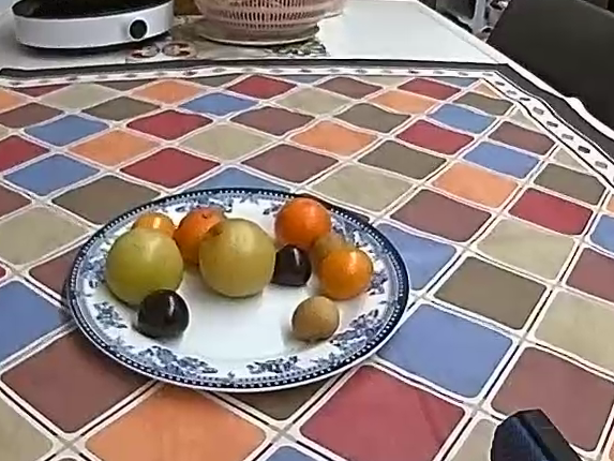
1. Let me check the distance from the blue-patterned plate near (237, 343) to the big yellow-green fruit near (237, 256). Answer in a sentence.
The distance separating the blue-patterned plate near (237, 343) and the big yellow-green fruit near (237, 256) is roughly 5.3 centimeters.
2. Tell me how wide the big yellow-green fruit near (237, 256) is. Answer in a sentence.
Measured across, the big yellow-green fruit near (237, 256) comes to 4.6 centimeters.
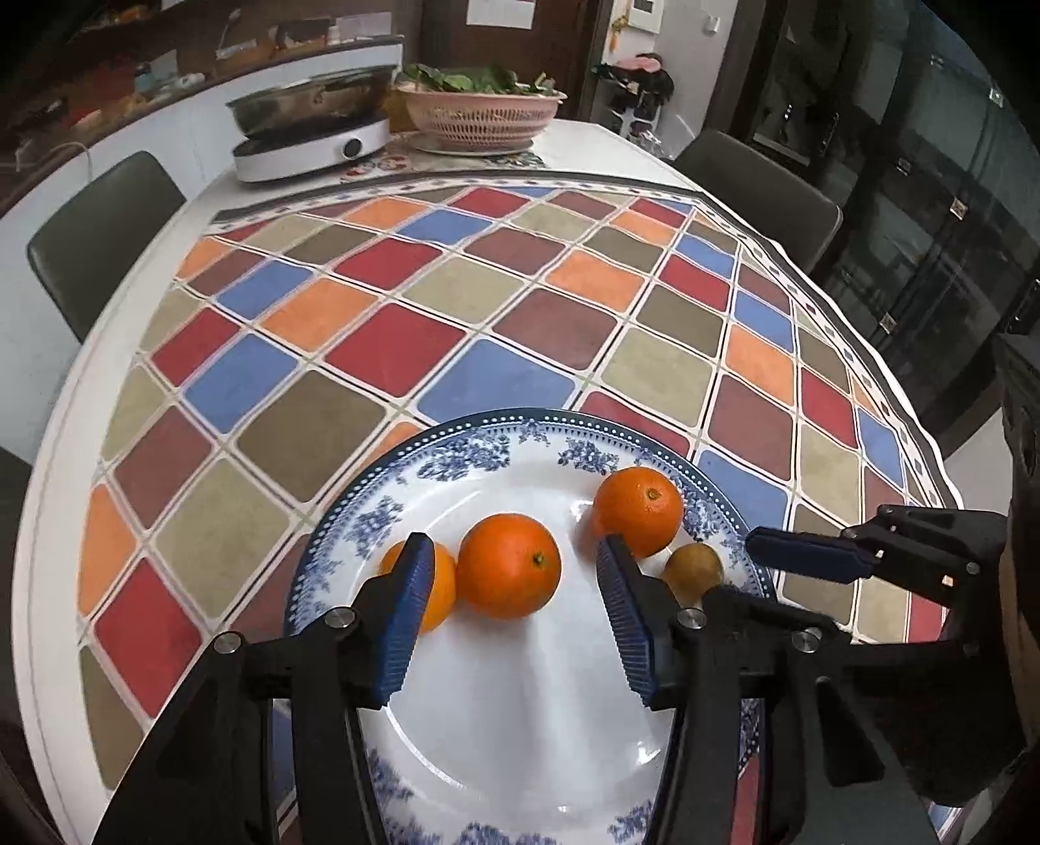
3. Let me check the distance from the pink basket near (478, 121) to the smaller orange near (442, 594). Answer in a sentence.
The distance separating the pink basket near (478, 121) and the smaller orange near (442, 594) is roughly 53.0 centimeters.
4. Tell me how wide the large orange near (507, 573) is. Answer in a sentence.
Measured across, the large orange near (507, 573) comes to 3.8 centimeters.
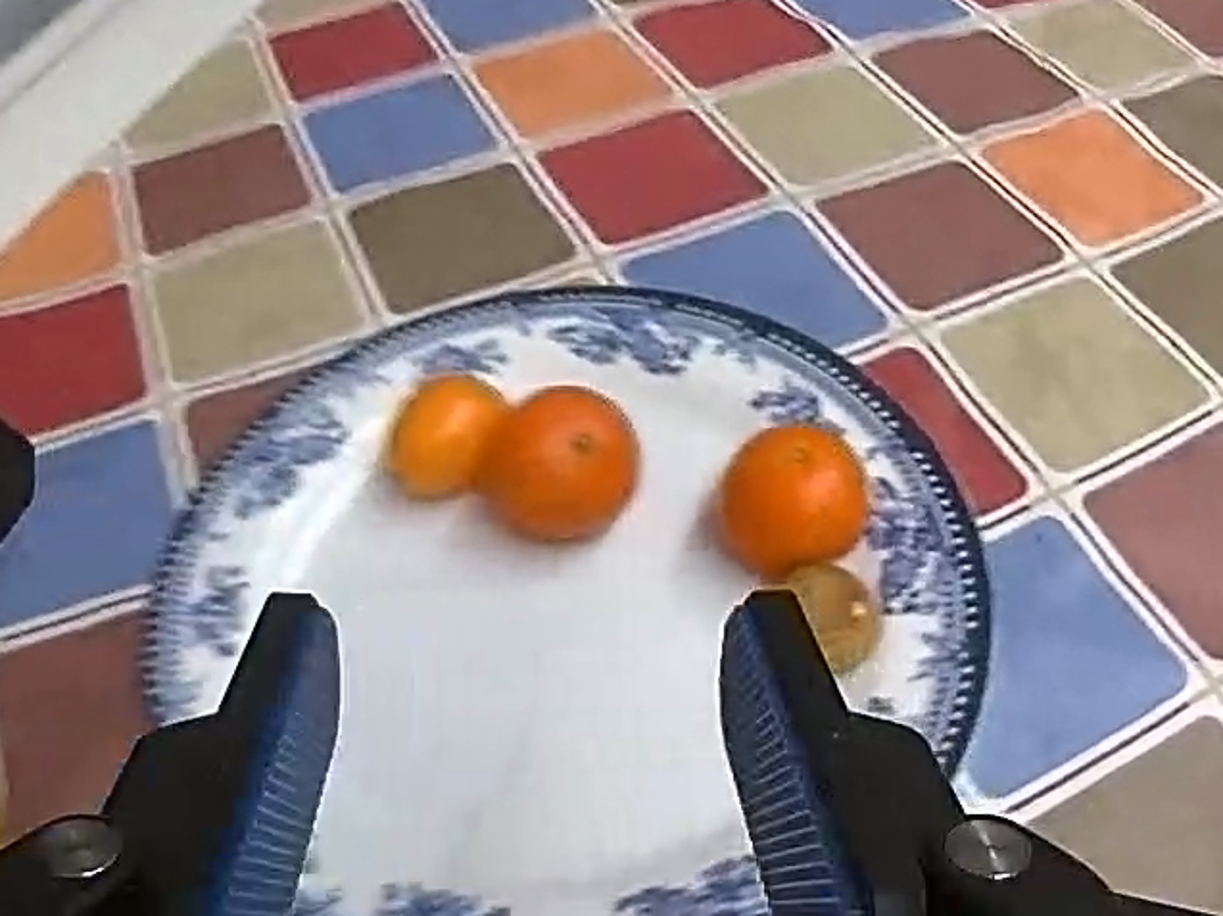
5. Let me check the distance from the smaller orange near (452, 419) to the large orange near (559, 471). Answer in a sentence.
The distance separating the smaller orange near (452, 419) and the large orange near (559, 471) is roughly 3.6 centimeters.
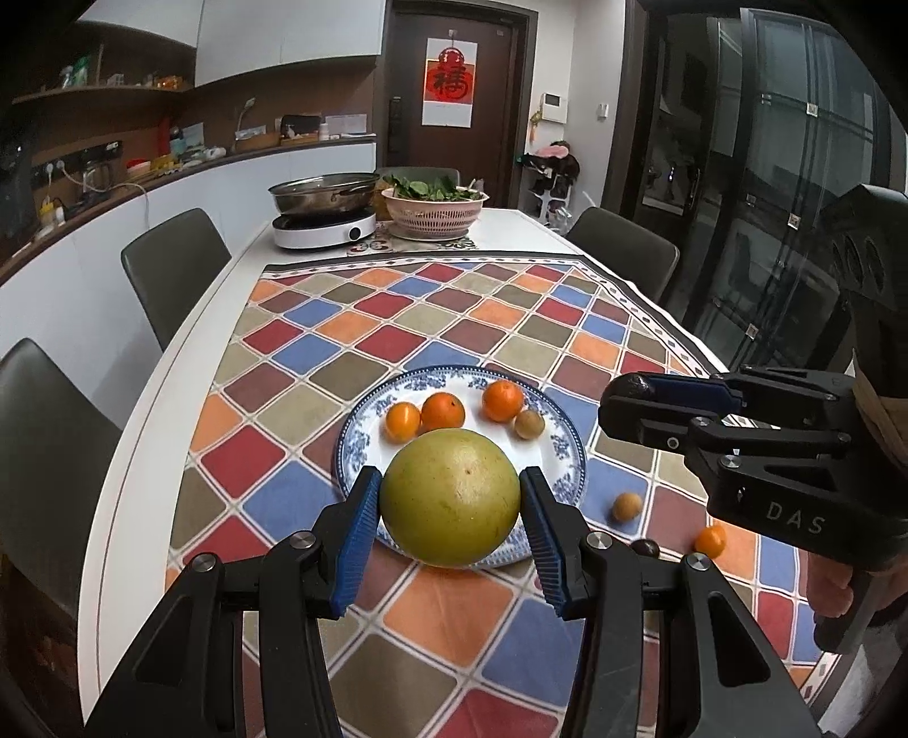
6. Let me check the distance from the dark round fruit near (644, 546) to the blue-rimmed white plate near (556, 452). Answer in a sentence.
The distance separating the dark round fruit near (644, 546) and the blue-rimmed white plate near (556, 452) is roughly 11.9 centimeters.
